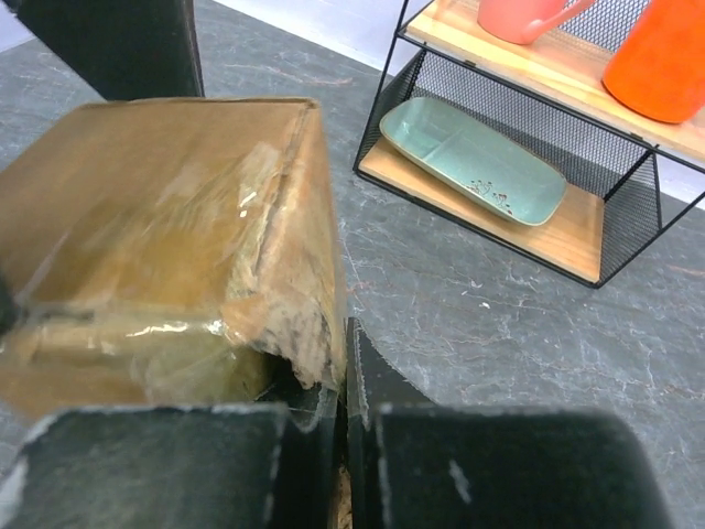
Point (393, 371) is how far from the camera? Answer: 96 millimetres
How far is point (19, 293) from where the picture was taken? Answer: 75 millimetres
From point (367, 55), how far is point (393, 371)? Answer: 672 millimetres
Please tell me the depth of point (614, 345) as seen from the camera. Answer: 419 millimetres
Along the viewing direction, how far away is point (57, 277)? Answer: 76 millimetres
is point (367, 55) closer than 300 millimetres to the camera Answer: no
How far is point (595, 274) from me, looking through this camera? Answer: 456 millimetres
